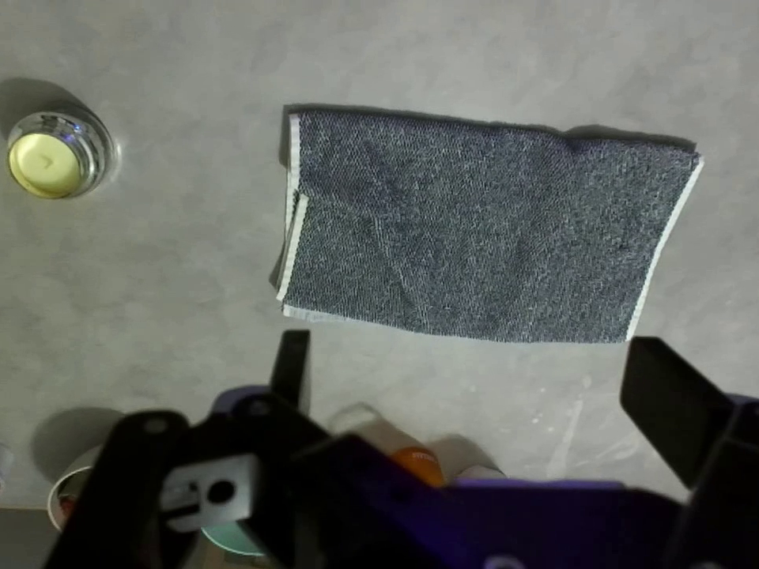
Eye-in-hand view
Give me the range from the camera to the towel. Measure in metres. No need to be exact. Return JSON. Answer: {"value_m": 0.61}
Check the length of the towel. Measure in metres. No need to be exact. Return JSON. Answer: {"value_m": 0.42}
